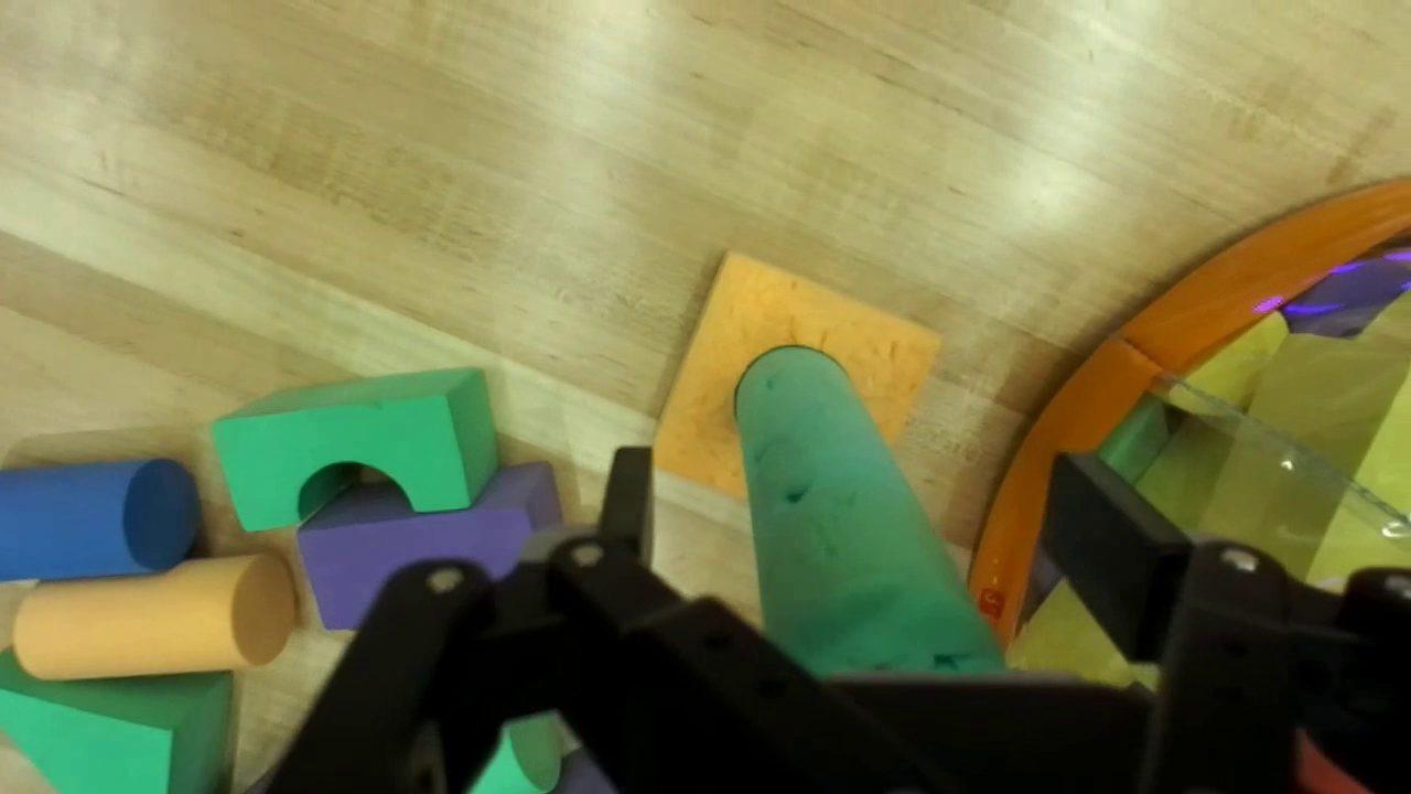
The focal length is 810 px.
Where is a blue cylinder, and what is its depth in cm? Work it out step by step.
Pixel: (88, 519)
Edges: (96, 462), (102, 576)
Apparent span = sqrt((102 - 96)^2 + (576 - 462)^2) = 114 px
True span: about 3.8 cm
Distance from the camera = focal length * true span / apparent span = 810 * 3.8 / 114 = 27.0 cm
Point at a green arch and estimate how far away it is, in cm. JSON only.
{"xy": [354, 442], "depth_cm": 24.5}
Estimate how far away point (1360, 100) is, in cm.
25.0
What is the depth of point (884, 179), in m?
0.260
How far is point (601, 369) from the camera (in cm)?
27.9
